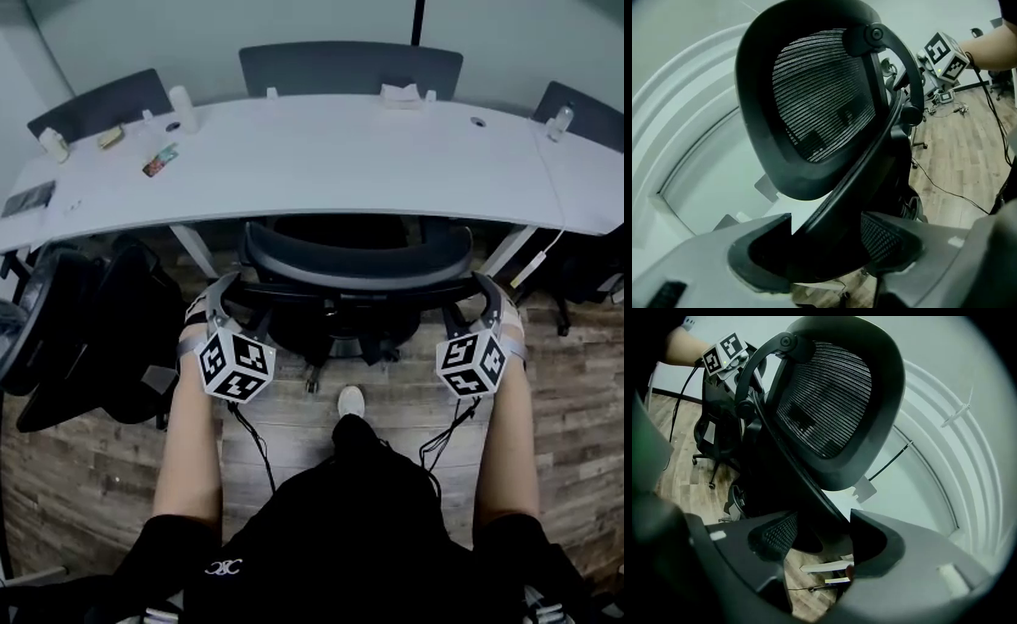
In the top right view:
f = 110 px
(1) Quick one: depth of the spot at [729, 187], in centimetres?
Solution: 86.9 centimetres.
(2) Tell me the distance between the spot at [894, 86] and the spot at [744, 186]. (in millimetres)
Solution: 1347 millimetres.
